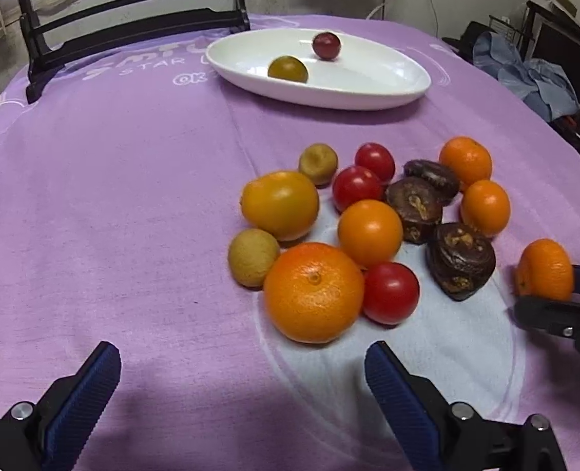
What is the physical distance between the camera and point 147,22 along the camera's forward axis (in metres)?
0.380

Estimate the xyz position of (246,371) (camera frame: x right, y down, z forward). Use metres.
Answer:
(-0.018, 0.058, 0.125)

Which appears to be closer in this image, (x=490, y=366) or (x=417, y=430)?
(x=417, y=430)

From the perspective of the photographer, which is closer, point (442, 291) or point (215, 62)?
point (442, 291)

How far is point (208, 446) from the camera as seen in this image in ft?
0.335

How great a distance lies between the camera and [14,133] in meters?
0.246

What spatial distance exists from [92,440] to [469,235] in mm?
217

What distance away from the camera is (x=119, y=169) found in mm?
206

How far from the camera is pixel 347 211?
16.0cm

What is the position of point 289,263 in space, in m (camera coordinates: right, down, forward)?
(0.000, 0.012, 0.129)

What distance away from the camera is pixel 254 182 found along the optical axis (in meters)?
0.163

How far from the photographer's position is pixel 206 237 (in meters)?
0.172

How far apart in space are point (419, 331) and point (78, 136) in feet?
1.020

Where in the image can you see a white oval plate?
[359,86]

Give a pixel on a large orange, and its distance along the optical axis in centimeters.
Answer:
(312, 292), 12.0 centimeters

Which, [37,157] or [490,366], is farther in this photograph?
[37,157]

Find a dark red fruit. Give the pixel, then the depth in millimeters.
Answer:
(325, 44), 351 millimeters

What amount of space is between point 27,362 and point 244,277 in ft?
0.407

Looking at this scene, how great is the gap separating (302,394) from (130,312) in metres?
0.091

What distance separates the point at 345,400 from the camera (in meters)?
0.120

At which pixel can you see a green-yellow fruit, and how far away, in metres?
(288, 70), 0.260 metres
